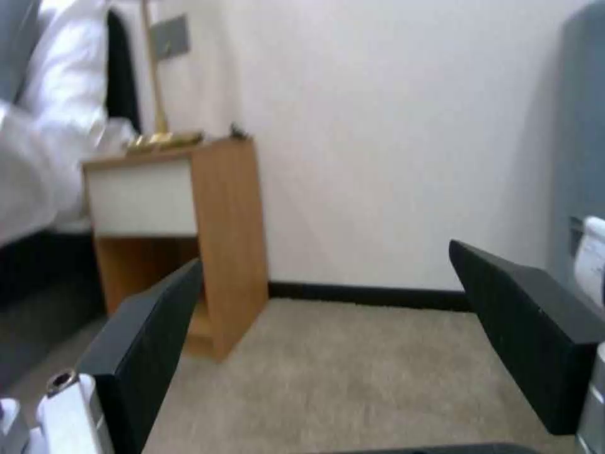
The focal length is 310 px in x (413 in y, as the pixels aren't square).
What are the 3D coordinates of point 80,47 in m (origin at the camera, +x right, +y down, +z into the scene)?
(-0.731, -0.435, 1.015)

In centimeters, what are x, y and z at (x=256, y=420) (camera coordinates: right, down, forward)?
(-9.8, 31.6, 66.2)

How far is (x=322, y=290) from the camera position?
1.055m

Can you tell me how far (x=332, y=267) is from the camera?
1.032m

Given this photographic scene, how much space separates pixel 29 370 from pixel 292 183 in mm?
883

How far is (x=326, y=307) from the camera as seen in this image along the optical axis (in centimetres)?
102.7

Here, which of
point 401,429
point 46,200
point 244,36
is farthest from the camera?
point 244,36

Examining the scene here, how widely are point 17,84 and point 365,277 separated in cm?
113.9

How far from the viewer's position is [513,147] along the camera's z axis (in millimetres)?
796

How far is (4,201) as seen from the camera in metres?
0.720

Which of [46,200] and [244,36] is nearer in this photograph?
[46,200]

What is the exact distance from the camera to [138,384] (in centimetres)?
8.1

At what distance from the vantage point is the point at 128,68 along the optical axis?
113.7cm

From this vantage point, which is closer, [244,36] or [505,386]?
[505,386]

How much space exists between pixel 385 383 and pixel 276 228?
53.0 centimetres

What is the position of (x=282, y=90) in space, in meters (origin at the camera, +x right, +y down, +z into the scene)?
(-0.063, -0.313, 0.977)

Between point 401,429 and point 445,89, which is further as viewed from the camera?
point 445,89

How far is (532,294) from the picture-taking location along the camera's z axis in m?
0.085

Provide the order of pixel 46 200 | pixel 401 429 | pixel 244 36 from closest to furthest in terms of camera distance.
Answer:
pixel 401 429, pixel 46 200, pixel 244 36

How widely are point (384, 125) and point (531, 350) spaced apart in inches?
33.90

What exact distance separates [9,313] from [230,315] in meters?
0.599

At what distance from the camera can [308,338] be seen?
35.12 inches

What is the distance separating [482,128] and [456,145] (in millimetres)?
68
